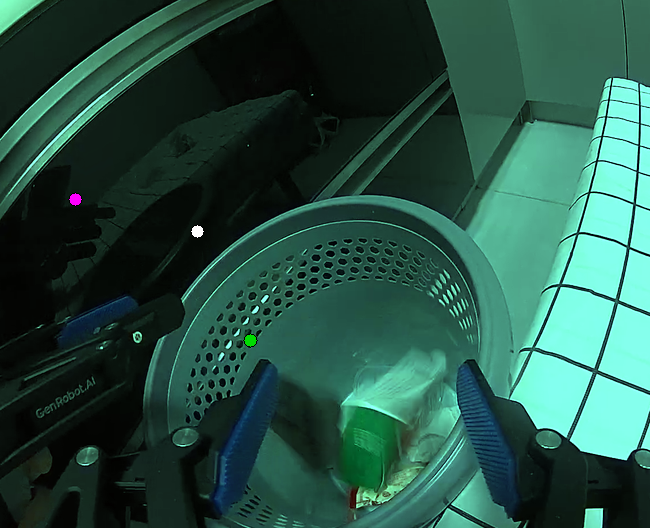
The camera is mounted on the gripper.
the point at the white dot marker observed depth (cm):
35.4
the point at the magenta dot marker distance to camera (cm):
25.5
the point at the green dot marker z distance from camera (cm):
34.2
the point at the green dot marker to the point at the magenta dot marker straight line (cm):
21.9
